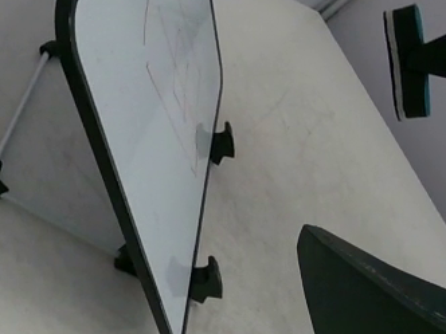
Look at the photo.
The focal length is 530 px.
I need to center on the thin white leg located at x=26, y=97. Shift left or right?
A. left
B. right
A.
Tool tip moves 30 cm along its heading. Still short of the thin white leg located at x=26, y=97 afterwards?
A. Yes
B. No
B.
